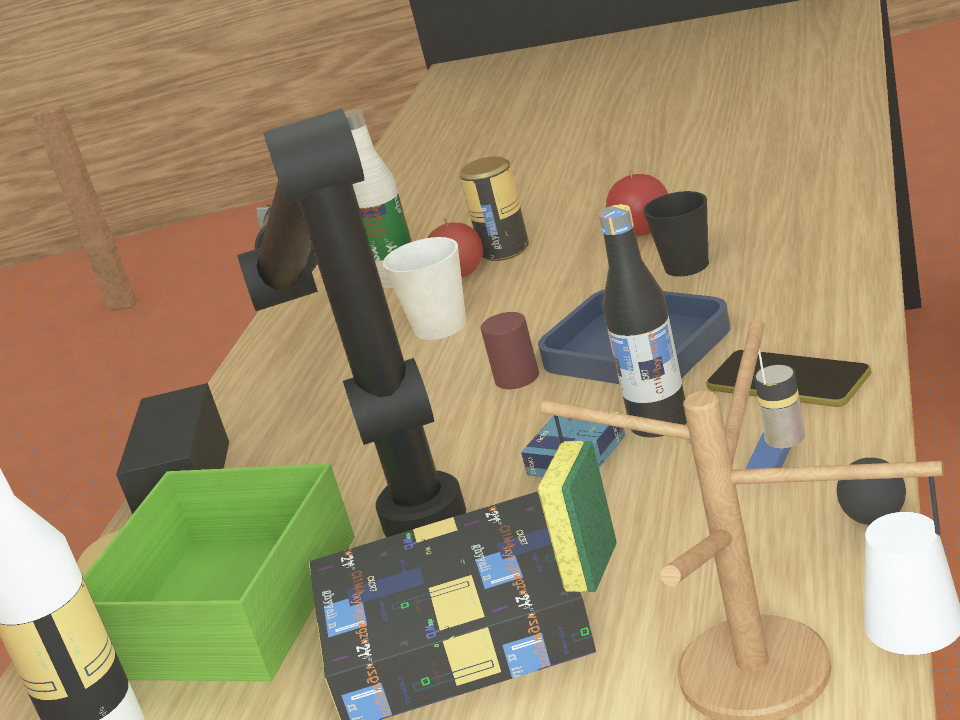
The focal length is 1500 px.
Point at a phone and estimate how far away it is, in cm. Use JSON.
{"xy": [811, 377], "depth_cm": 148.5}
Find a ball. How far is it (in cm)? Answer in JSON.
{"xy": [870, 495], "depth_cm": 123.3}
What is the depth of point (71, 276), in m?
4.165
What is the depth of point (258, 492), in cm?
144.4
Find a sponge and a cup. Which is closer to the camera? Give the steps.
Sponge: at (577, 516), depth ≈ 104.7 cm
Cup: at (429, 286), depth ≈ 173.9 cm
Compare the depths: 104.7 < 173.9
Closer: sponge
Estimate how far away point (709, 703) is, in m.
1.102
